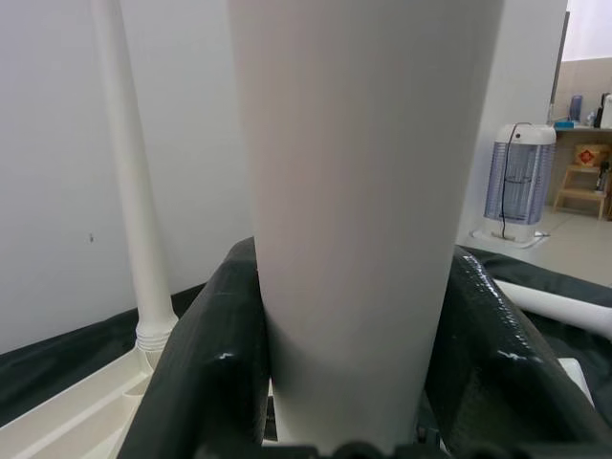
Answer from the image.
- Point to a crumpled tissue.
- I don't see any crumpled tissue in this image.
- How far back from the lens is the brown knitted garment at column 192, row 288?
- I can't spot any brown knitted garment.
